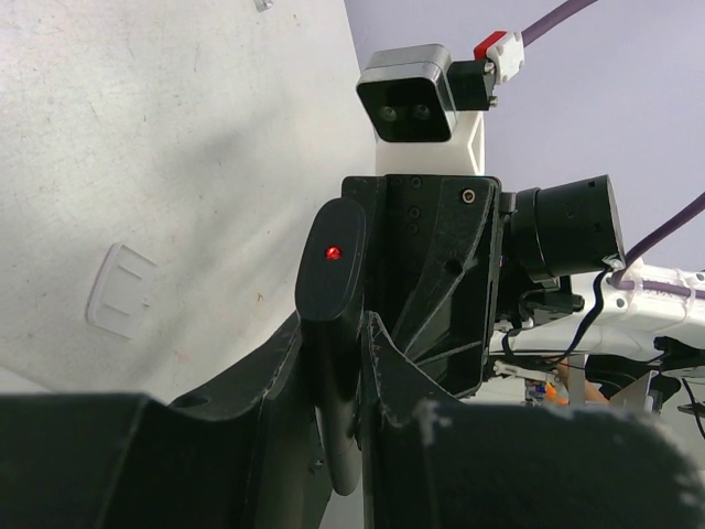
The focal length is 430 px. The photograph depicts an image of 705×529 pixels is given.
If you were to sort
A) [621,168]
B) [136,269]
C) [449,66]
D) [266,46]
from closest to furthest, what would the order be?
[449,66], [136,269], [266,46], [621,168]

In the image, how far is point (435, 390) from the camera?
3.19 inches

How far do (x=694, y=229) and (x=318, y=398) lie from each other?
80.6 centimetres

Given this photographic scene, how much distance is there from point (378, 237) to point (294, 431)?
0.431 feet

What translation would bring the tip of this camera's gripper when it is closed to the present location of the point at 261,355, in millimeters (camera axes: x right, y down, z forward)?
(-15, 3, -50)

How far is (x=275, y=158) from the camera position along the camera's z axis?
1.355ft

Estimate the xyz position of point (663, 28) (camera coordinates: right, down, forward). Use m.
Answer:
(0.403, -0.310, 0.552)

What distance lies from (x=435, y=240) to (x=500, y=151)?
56.6 cm

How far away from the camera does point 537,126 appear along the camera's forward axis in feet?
2.15

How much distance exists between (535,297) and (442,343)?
14.2cm

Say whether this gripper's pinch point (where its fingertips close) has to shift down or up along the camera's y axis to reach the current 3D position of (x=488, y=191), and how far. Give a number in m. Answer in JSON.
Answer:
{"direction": "up", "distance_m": 0.051}

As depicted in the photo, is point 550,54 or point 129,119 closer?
point 129,119

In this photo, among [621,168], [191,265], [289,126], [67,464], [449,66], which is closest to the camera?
[67,464]

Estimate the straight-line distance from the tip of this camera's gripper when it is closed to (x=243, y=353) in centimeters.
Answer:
22.0

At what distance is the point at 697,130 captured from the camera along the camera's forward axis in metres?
0.60

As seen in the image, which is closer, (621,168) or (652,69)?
(652,69)

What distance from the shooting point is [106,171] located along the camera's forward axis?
0.24 metres

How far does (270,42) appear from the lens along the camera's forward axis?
1.373 ft

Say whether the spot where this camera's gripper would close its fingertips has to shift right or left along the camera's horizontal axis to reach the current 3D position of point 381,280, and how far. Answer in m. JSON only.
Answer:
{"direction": "right", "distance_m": 0.020}

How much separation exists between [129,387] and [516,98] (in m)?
0.63

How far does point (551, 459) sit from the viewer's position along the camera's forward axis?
3.1 cm

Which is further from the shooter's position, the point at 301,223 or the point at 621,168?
the point at 621,168

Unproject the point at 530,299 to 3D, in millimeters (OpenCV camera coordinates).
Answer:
(129, 21, 309)

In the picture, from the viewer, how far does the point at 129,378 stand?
24.8 centimetres

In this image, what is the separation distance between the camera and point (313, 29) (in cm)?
50.9

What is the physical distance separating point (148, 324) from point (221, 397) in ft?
0.70

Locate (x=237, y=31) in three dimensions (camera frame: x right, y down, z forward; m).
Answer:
(-0.097, -0.205, 0.369)
